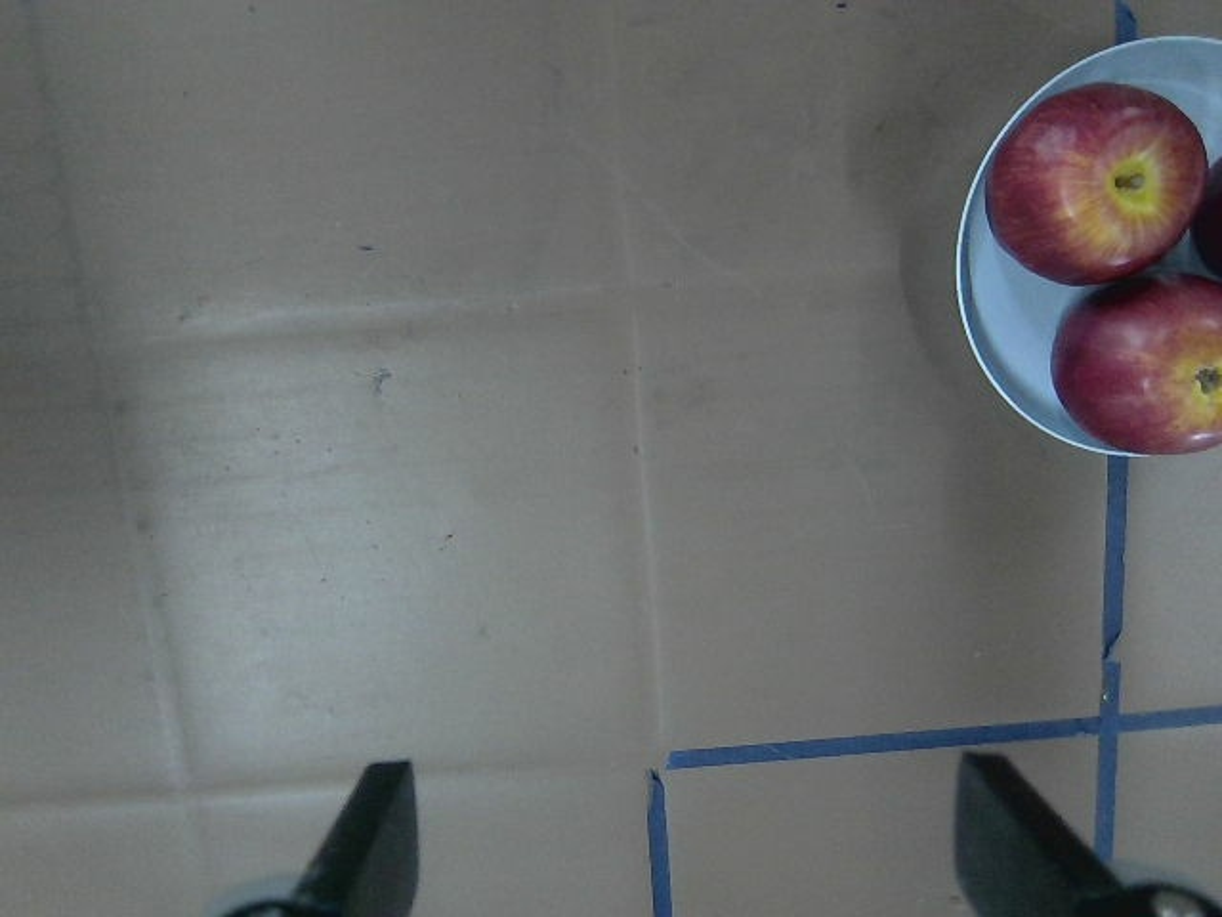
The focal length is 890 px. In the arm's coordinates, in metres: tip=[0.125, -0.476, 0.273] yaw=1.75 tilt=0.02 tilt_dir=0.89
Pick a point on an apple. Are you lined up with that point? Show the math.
Apple: pixel (1096, 180)
Spot straight below the gripper: (635, 512)
Offset right in the picture ~ 0.176 m
Offset up in the picture ~ 0.138 m
Picture right, in the arm's axes = (cos(yaw), sin(yaw)) = (cos(1.75), sin(1.75)) = (-0.178, 0.984)
Picture up, in the arm's axes = (-sin(yaw), cos(yaw)) = (-0.984, -0.178)
Move = offset right * picture right + offset up * picture up = 0.176 * (-0.178, 0.984) + 0.138 * (-0.984, -0.178) = (-0.167, 0.149) m
Goal = tip + move = (0.125, -0.476) + (-0.167, 0.149) = (-0.042, -0.327) m
Distance to move = sqrt((-0.167)**2 + 0.149**2) = 0.224 m
Lined up (within 0.02 m)? 0.224 >= 0.02, so no
